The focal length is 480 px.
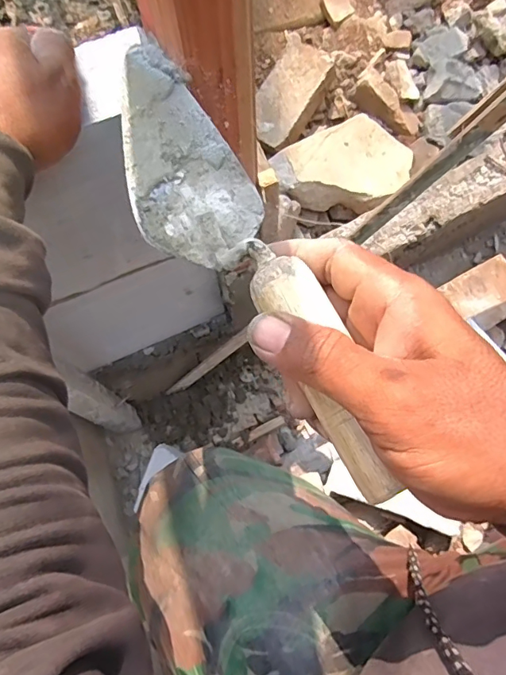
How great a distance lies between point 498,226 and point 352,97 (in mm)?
405

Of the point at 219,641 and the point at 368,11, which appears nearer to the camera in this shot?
the point at 219,641

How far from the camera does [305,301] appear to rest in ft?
0.719

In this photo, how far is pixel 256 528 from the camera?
40.3 cm

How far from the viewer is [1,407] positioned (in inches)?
9.69

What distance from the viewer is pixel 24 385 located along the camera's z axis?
261mm

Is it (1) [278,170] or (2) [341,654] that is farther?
(1) [278,170]

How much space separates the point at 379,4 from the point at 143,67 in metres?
1.083

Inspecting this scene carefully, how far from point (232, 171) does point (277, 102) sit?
772 millimetres

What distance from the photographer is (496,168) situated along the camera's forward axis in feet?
2.572

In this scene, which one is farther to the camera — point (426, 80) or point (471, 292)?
point (426, 80)

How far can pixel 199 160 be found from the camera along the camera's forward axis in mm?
289

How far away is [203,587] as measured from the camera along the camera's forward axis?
0.385 meters

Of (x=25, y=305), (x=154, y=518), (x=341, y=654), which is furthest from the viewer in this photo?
(x=154, y=518)

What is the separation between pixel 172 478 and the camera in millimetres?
432

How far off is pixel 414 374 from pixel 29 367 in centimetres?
20.6

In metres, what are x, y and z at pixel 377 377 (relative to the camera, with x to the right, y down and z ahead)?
(0.046, 0.015, 0.175)

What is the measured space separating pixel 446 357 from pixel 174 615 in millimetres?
344

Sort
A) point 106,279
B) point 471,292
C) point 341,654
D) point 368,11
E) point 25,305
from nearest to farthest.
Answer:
1. point 25,305
2. point 341,654
3. point 106,279
4. point 471,292
5. point 368,11

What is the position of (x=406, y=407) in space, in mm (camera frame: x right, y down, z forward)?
(55, 25, 168)

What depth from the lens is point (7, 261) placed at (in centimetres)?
25.3

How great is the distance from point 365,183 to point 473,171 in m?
0.191

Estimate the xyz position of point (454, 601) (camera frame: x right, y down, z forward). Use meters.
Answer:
(0.148, 0.194, 0.346)
